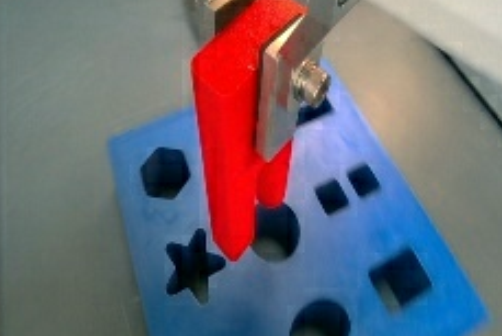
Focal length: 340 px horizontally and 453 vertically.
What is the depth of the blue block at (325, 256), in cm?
26.0
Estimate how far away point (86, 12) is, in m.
0.460
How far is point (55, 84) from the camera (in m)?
0.402
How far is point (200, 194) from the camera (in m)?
0.285
